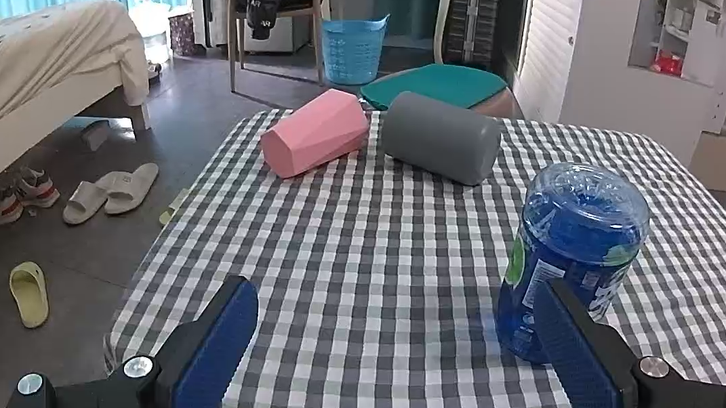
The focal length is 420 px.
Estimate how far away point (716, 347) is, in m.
0.228
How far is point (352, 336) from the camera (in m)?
0.248
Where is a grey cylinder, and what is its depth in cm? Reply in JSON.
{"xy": [430, 134], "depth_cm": 39.2}
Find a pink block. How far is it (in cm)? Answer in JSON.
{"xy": [329, 125], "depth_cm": 40.1}
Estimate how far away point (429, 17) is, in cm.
257.4
